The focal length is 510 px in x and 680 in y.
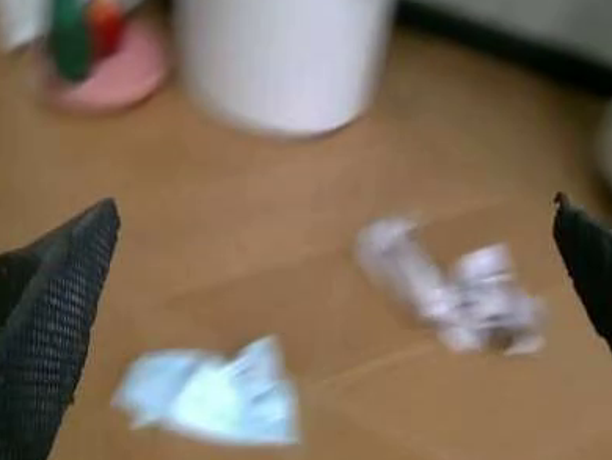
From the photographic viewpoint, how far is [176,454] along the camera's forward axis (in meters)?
0.47

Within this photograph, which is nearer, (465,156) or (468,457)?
(468,457)

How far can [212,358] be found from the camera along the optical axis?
21.22 inches

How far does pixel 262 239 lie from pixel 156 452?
0.26m

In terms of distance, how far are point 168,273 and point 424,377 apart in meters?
0.31

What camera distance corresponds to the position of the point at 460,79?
1058 millimetres

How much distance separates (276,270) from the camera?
63.5 centimetres

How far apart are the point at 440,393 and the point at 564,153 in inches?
21.87

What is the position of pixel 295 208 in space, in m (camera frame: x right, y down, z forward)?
(-0.017, -0.023, 0.716)

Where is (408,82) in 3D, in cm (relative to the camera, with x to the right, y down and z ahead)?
(20.1, -22.0, 101.2)

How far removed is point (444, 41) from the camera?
1167 mm

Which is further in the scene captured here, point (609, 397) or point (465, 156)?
point (465, 156)

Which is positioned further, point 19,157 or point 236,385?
point 19,157

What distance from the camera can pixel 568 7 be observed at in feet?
3.53

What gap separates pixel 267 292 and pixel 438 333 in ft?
0.68

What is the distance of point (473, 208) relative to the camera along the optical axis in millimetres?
791

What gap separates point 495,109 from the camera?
1005 mm
